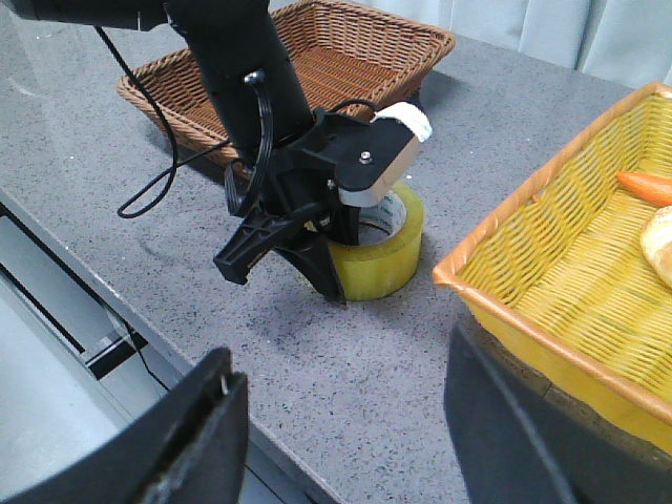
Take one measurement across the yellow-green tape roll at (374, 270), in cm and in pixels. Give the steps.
Actual span ~ 9.5 cm
Edges: (343, 286), (422, 207)
Span in pixels = sqrt((422 - 343)**2 + (286 - 207)**2) = 112 px
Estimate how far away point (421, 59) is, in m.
0.579
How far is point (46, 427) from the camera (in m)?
1.225
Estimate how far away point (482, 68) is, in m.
0.711
